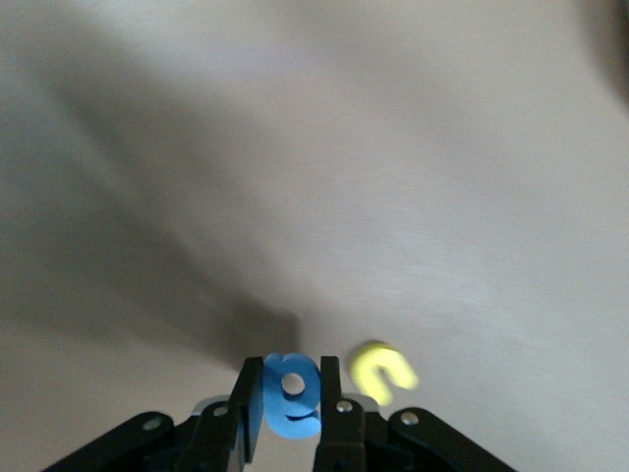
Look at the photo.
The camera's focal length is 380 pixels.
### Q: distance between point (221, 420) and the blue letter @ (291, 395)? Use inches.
1.7 in.

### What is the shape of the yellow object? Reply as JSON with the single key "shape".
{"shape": "arch"}

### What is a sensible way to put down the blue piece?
Lower it before opening the jaws.

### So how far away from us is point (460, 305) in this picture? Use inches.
7.3 in.

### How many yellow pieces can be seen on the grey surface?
There is one yellow piece.

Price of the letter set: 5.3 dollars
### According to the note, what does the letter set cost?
The letter set costs 5.3 dollars.

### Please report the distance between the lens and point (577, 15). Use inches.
6.9 in.

